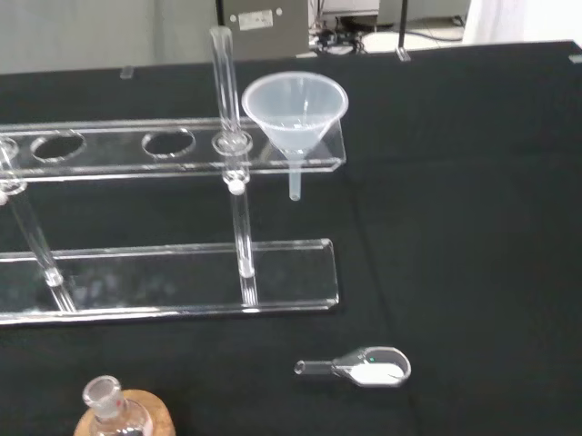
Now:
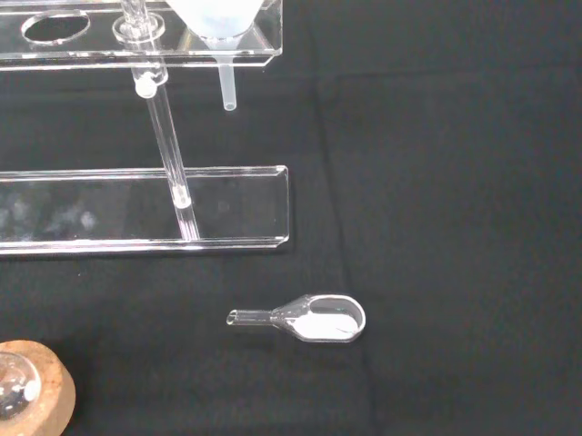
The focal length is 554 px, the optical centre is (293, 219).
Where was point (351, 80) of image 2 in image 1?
[376, 164]
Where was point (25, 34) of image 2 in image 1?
[146, 149]
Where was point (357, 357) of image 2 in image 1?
[404, 399]
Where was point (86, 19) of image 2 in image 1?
[191, 136]
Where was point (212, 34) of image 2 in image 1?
[289, 147]
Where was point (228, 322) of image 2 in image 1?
[296, 371]
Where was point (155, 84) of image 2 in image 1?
[242, 185]
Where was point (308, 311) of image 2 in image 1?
[364, 360]
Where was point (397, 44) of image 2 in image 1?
[412, 132]
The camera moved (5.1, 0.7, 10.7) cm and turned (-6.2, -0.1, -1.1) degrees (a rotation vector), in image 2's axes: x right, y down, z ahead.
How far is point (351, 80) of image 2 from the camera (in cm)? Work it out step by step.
Same point in image 1: (376, 164)
Lens distortion: small
Corrected for the turn = (376, 164) rotated by (6.2, 0.1, 1.1) degrees = (380, 104)
Disparity in x = 380 - 351 = 29 px
Pixels from centre = 380 - 293 = 87 px
Depth = (focal length × move right - pixels from centre × move ahead) / disparity = (554 × 5.1 - 87 × 10.7) / 29 = (2825.4 - 930.9) / 29 = 1894.5 / 29 = 65.3 cm
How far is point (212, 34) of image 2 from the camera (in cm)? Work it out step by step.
Same point in image 1: (289, 147)
Lens distortion: small
Corrected for the turn = (289, 147) rotated by (6.2, 0.1, 1.1) degrees = (292, 85)
Disparity in x = 292 - 212 = 80 px
Pixels from centre = 292 - 293 = -1 px
Depth = (focal length × move right - pixels from centre × move ahead) / disparity = (554 × 5.1 - (-1) × 10.7) / 80 = (2825.4 - (-10.7)) / 80 = 2836.1 / 80 = 35.5 cm
